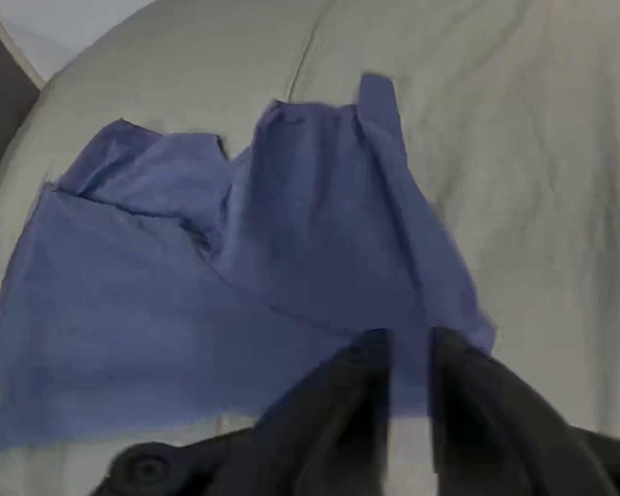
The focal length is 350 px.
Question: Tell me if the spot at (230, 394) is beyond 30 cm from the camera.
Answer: No

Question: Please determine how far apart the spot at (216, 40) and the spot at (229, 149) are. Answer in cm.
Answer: Approximately 26 cm

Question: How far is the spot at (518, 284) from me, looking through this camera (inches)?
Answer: Approximately 7 in

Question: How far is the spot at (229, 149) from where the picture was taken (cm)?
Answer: Approximately 31 cm

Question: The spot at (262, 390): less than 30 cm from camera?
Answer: Yes

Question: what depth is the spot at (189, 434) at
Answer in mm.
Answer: Approximately 213 mm

